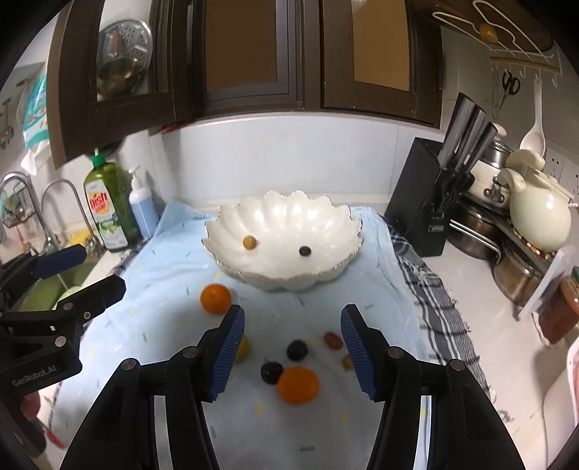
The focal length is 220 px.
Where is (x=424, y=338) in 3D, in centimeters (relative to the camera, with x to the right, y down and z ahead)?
(19.0, 13.0, 26.3)

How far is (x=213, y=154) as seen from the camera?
0.45m

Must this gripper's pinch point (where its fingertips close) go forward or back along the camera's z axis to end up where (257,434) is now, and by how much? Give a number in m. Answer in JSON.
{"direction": "forward", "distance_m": 0.043}

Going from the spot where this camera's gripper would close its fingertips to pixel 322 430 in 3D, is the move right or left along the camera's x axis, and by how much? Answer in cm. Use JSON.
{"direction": "right", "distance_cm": 3.0}

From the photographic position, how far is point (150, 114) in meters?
0.30

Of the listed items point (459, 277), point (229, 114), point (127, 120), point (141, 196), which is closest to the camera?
point (127, 120)

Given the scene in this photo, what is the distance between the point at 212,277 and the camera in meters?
0.37

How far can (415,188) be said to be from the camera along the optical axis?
1.240ft

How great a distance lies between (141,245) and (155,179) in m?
0.17

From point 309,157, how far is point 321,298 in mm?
316

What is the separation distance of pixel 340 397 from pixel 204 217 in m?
0.48

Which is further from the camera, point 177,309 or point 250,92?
point 250,92

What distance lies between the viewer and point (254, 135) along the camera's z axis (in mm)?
434

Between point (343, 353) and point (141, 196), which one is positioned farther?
point (141, 196)

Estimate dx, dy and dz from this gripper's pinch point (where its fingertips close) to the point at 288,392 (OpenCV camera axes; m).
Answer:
(-0.005, 0.113, 0.069)

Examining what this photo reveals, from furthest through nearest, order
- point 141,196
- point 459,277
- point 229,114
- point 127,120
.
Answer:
point 229,114
point 141,196
point 459,277
point 127,120

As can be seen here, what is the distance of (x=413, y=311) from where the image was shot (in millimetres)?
289

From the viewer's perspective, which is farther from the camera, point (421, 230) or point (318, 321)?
point (421, 230)

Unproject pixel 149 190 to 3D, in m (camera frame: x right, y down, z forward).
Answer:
(-0.343, -0.141, 0.445)

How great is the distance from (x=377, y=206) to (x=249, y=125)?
36.6 cm

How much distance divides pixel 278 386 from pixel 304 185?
1.409 feet

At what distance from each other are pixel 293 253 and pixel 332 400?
27.0 cm

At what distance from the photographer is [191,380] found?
0.06 m

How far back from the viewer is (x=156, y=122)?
0.32 meters

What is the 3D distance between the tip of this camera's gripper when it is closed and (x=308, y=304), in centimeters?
20.2

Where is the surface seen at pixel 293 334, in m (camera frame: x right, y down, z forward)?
(0.001, 0.114, 0.284)

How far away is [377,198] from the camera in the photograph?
0.53 meters
